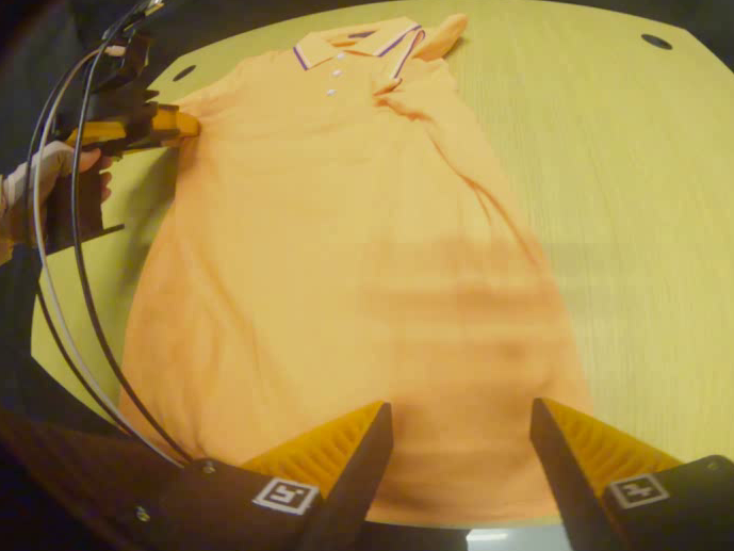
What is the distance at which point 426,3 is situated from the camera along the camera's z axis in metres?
0.414

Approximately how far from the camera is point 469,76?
11.07 inches

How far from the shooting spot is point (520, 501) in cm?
14.0

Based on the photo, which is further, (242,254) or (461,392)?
(242,254)

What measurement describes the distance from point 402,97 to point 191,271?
0.783ft

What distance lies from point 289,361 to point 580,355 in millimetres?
173

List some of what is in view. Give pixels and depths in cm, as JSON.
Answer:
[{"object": "shirt", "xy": [340, 241], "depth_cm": 22.4}]

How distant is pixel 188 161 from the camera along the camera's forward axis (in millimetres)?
317

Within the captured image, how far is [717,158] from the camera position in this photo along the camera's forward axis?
168mm

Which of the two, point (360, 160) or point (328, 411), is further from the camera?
point (360, 160)

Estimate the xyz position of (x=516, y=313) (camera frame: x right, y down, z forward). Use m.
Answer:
(0.083, 0.025, 0.177)

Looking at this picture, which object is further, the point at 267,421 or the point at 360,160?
the point at 360,160

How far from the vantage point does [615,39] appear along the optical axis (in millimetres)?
273

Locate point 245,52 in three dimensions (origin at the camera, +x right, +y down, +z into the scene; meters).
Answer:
(-0.260, -0.440, 0.470)

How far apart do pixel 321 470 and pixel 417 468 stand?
0.093 m

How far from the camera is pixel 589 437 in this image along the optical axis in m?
0.092

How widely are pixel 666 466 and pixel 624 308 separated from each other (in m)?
0.130

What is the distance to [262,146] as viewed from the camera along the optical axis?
289 millimetres
